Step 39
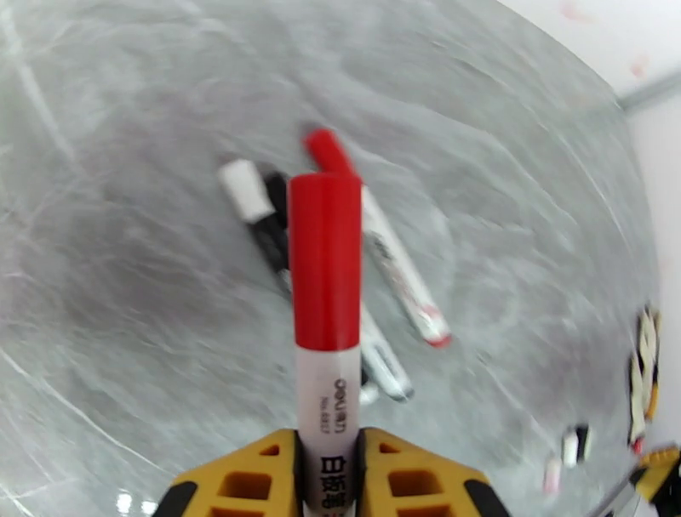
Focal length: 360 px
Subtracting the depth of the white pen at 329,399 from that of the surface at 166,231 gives 0.095 m.
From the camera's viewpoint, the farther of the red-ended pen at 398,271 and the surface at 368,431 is the red-ended pen at 398,271.
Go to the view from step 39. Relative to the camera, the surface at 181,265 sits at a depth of 0.172 m.
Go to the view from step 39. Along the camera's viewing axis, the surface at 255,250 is 0.187 m out.
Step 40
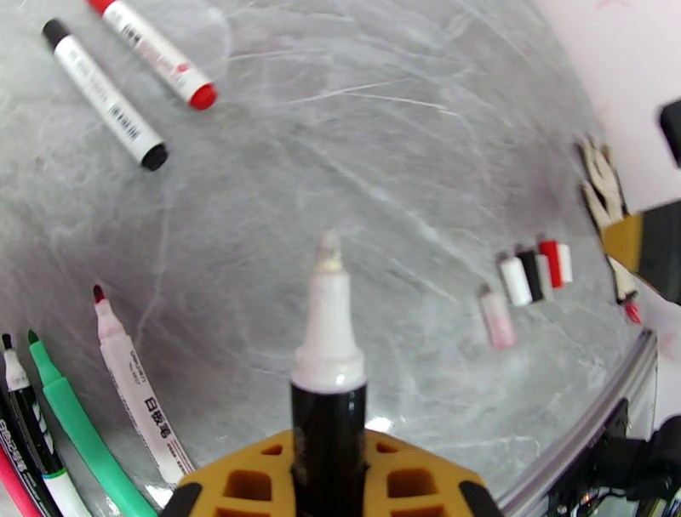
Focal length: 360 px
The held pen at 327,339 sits 0.060 m from the camera.
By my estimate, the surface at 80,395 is 0.124 m from the camera.
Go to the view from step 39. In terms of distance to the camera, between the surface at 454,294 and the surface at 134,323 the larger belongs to the surface at 454,294.
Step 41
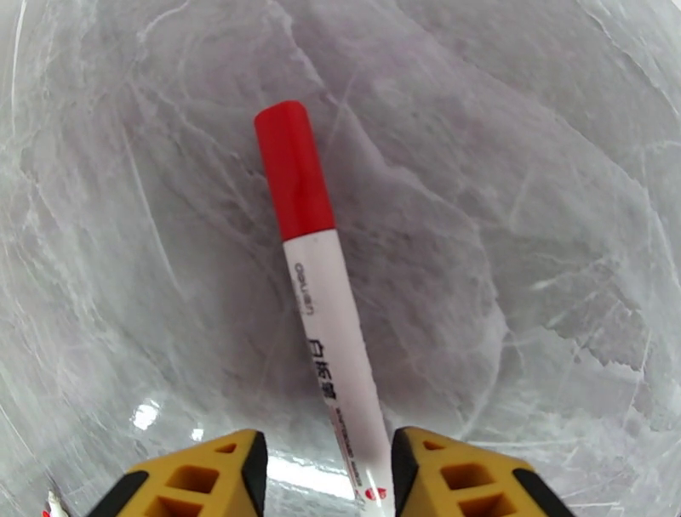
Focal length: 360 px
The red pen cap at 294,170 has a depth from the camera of 0.093 m.
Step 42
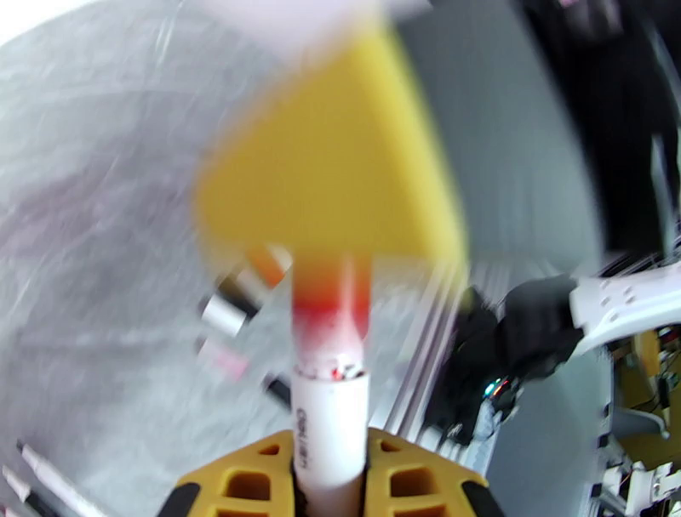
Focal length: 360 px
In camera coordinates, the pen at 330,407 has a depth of 0.060 m.
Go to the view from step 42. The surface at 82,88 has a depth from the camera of 0.286 m.
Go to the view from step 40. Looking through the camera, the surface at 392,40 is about 0.226 m away.
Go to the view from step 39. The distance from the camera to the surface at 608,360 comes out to 0.305 m.
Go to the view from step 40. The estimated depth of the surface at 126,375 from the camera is 0.124 m.
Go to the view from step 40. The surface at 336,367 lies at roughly 0.058 m from the camera.
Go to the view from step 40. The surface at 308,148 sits 0.186 m from the camera.
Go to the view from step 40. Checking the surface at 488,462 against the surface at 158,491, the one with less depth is the surface at 158,491.
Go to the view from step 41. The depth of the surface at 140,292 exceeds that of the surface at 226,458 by 0.038 m.
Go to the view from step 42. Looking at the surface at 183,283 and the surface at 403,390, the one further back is the surface at 403,390.
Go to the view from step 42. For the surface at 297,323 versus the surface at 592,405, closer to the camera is the surface at 297,323.
